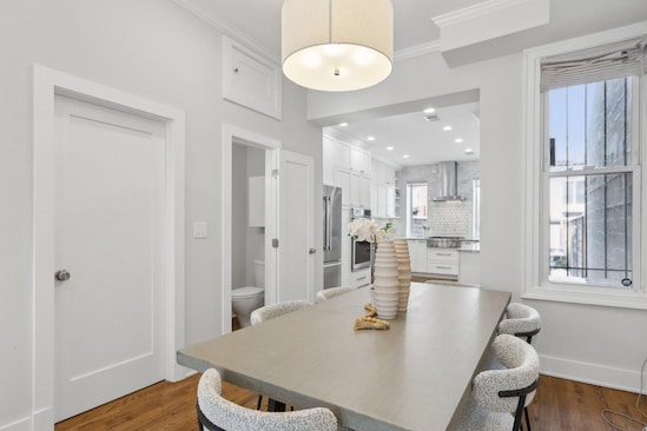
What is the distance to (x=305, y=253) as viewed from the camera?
3.78 metres

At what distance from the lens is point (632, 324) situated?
2388 millimetres

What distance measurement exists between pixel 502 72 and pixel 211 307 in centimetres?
308

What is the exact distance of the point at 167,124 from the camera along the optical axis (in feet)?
8.45

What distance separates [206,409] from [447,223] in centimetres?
793

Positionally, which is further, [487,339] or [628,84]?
[628,84]

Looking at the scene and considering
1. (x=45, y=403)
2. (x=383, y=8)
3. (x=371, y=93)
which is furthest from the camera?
(x=371, y=93)

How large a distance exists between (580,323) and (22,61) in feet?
12.9

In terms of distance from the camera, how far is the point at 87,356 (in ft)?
7.08

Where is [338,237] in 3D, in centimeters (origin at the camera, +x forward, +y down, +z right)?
(498, 32, 23)

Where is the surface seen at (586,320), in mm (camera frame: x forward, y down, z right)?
(2533, 797, 1982)

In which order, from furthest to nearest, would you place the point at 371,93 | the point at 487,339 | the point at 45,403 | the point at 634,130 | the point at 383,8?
the point at 371,93 > the point at 634,130 > the point at 45,403 > the point at 383,8 > the point at 487,339

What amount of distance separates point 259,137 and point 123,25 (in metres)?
1.31

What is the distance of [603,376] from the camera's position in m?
2.44

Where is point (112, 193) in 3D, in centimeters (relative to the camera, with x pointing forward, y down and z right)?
(230, -14, -139)

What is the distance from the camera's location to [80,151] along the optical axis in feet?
7.03

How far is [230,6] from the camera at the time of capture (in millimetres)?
2684

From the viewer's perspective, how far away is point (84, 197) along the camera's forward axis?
7.07 ft

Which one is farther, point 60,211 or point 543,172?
point 543,172

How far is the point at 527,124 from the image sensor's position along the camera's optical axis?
106 inches

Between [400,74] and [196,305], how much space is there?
9.04 ft

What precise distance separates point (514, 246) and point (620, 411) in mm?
1219
